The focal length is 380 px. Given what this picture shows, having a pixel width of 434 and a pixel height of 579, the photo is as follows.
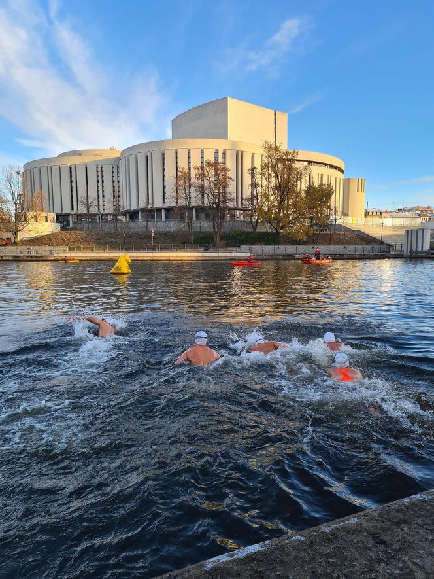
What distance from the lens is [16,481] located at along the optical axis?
441cm

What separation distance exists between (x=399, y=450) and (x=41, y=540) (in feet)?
14.2

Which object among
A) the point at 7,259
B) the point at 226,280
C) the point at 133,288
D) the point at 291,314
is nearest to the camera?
the point at 291,314

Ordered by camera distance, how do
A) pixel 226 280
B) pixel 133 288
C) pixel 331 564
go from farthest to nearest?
pixel 226 280
pixel 133 288
pixel 331 564

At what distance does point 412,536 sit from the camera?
2.54m

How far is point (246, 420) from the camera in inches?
233

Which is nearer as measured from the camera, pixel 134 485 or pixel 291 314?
pixel 134 485

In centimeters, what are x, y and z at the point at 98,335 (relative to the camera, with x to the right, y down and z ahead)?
(-335, 129, 1079)

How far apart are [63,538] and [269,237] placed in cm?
7279

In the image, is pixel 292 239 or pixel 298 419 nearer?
pixel 298 419

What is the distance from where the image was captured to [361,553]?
240 centimetres

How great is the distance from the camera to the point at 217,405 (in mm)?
6445

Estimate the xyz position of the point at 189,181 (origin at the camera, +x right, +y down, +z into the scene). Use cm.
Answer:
(-549, -2184, 7731)

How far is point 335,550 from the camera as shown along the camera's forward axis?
245 centimetres

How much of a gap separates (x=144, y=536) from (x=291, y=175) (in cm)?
6746

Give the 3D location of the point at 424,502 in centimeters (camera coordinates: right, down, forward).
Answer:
(163, 166, 299)

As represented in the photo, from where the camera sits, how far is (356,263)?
48594mm

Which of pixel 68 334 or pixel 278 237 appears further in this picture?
pixel 278 237

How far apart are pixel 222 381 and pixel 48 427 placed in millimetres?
3215

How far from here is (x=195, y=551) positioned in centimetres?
341

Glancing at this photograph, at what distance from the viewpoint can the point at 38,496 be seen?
13.6 ft

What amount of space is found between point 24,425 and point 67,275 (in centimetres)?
2779

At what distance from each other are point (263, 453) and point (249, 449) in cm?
21
